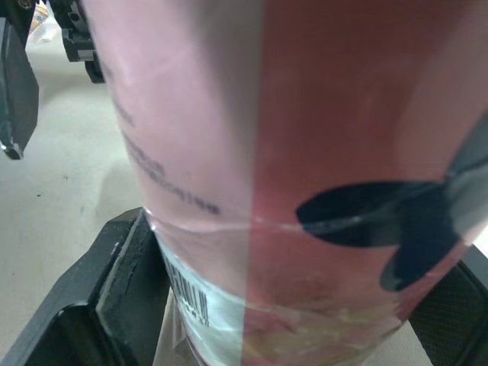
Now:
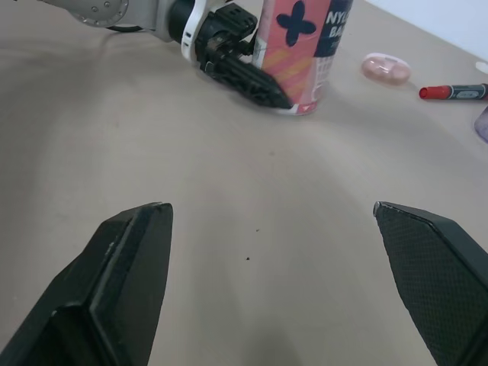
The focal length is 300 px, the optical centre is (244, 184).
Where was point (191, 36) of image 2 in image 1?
moved
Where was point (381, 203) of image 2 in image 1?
on the gripper
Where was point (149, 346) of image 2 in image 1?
on the gripper
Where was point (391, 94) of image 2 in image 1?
out of view
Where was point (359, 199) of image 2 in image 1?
out of view
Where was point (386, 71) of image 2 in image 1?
out of view
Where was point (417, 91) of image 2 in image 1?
out of view
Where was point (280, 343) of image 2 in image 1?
out of view
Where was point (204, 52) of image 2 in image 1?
moved
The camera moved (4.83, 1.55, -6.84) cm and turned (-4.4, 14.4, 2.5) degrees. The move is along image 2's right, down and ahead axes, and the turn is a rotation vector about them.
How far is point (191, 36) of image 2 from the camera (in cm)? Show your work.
Match in image 1: it moved, so can't triangulate
Depth ≈ 25.9 cm
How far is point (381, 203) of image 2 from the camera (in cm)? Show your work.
Match in image 1: it moves with the camera, so can't triangulate
Depth ≈ 9.7 cm
